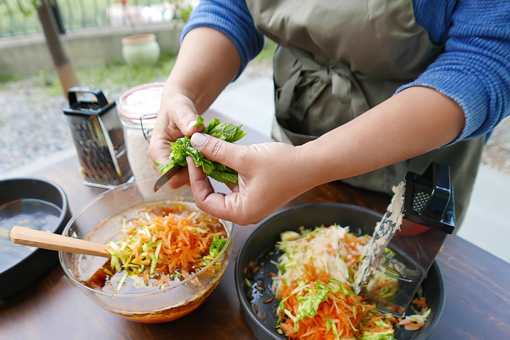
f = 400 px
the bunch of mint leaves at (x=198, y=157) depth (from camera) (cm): 55.9
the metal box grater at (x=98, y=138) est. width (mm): 92
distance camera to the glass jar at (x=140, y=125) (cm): 70.3
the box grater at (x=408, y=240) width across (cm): 8.6
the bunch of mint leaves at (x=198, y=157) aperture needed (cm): 9.8
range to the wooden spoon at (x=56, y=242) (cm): 53.1
